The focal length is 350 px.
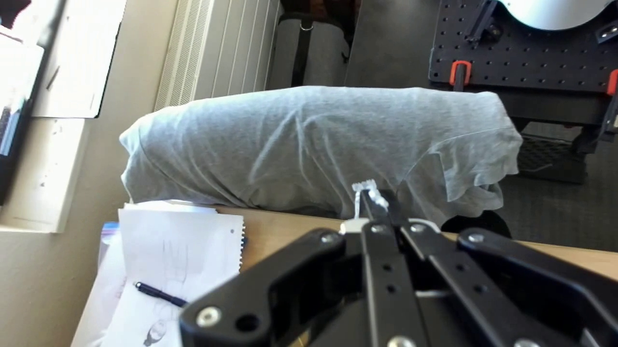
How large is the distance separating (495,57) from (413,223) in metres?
0.536

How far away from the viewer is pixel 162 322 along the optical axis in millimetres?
566

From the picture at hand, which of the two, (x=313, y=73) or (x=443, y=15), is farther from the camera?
(x=313, y=73)

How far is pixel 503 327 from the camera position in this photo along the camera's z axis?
0.074 m

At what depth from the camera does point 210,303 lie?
0.294 ft

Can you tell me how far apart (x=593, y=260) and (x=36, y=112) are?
102.8 cm

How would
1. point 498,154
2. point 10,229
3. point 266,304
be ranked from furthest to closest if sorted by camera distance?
point 10,229, point 498,154, point 266,304

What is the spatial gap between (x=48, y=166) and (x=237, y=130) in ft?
1.712

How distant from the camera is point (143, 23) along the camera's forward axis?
2.765 ft

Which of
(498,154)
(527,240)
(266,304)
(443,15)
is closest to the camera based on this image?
(266,304)

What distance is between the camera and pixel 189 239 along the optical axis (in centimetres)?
57.9

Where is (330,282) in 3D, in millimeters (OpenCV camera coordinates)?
(6, 37, 123)

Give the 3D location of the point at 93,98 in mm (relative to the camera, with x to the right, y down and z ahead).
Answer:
(-442, -155, 720)

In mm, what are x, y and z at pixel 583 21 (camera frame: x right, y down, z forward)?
(394, -222, 514)

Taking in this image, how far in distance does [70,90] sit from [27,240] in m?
0.312

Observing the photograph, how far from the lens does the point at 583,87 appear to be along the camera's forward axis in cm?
51.6

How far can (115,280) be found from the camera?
24.28 inches

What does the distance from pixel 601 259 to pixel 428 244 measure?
0.485m

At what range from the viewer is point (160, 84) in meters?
0.920

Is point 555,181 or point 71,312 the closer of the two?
point 71,312

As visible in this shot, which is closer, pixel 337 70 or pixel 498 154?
pixel 498 154

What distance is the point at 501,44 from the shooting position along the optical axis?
55.8 cm

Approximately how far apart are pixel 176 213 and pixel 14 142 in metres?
0.443
